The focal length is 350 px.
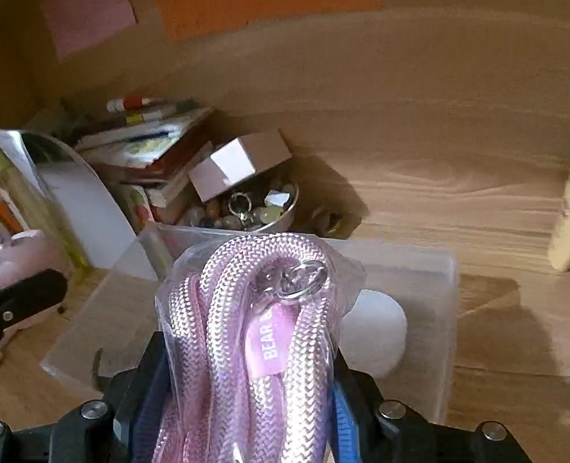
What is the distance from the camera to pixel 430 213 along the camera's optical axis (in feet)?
1.114

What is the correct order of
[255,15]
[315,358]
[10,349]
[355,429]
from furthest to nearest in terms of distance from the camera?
1. [10,349]
2. [255,15]
3. [315,358]
4. [355,429]

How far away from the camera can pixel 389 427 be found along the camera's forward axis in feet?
0.228

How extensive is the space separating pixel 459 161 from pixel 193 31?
27.6cm

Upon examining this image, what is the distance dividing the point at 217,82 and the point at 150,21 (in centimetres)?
9.9

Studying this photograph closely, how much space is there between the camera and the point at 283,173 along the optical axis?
0.357m

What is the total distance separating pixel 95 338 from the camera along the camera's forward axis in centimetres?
24.2

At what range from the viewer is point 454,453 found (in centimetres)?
6.4

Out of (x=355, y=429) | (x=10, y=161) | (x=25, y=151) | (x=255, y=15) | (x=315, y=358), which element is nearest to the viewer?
(x=355, y=429)

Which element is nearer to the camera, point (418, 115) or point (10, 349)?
point (418, 115)

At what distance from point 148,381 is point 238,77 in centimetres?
30.4

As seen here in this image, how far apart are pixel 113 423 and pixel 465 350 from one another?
9.86 inches

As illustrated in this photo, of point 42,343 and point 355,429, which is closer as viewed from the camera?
point 355,429

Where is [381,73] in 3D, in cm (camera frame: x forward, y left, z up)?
(27.2, -8.4, 13.3)

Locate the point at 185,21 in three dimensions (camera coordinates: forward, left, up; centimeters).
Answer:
(29.0, 8.9, 20.5)

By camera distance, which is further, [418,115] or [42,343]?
[42,343]

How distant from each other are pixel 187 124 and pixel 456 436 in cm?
30.6

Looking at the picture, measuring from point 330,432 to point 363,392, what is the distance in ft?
0.052

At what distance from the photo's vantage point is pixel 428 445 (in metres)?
0.062

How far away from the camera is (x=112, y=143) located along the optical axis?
0.316 meters

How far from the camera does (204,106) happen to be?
13.87 inches

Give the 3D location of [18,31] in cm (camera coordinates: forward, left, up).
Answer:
(33.6, 36.2, 29.7)

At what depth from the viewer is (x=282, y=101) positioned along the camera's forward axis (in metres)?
0.322
